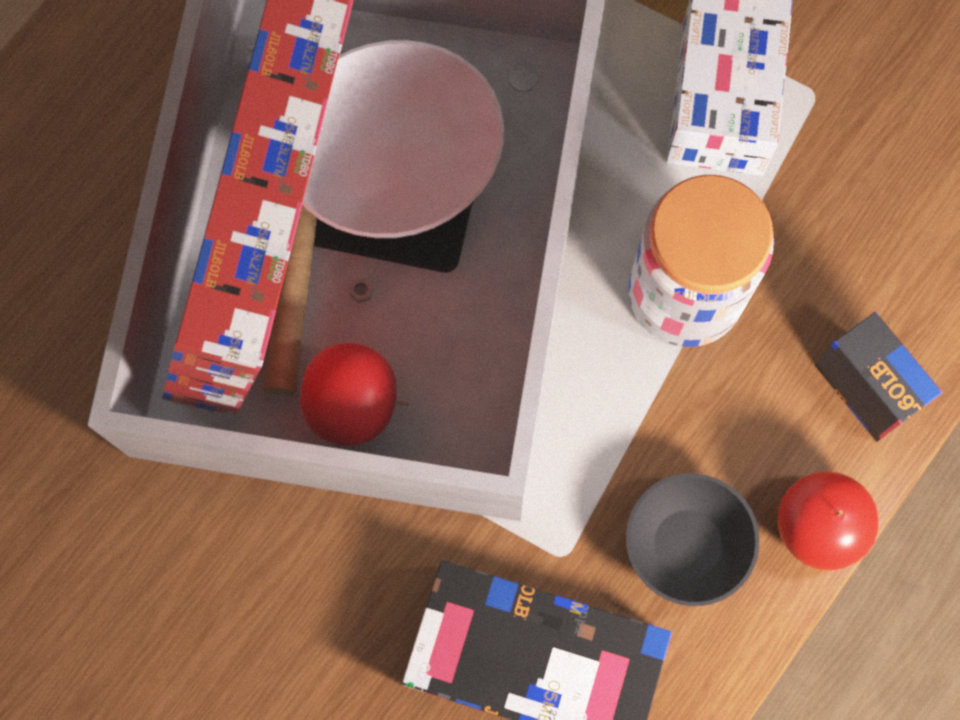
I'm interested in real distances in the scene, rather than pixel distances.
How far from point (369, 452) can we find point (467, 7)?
14.08 inches

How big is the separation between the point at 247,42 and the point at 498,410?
365 mm

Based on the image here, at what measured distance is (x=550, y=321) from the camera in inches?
41.37

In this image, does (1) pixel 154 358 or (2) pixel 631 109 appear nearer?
(1) pixel 154 358

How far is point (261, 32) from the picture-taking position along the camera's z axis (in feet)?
3.14

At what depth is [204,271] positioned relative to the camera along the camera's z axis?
0.92 m

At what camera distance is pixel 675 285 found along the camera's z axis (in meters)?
1.04

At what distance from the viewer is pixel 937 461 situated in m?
2.04

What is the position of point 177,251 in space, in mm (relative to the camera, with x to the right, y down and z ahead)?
(-229, -82, 1152)

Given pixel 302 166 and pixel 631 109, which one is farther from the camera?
pixel 631 109

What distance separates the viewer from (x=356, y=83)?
1193 mm

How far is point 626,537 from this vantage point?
3.615ft

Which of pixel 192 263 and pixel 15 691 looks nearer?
pixel 15 691

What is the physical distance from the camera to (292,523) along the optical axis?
1.14 m

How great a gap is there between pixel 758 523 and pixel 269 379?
380mm

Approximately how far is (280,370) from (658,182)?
33.1 cm

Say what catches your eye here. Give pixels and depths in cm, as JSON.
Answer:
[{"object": "nut", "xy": [358, 284], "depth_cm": 117.5}, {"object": "box", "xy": [532, 652], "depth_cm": 107.6}]

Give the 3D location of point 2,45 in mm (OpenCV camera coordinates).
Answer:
(-690, -454, 2203)
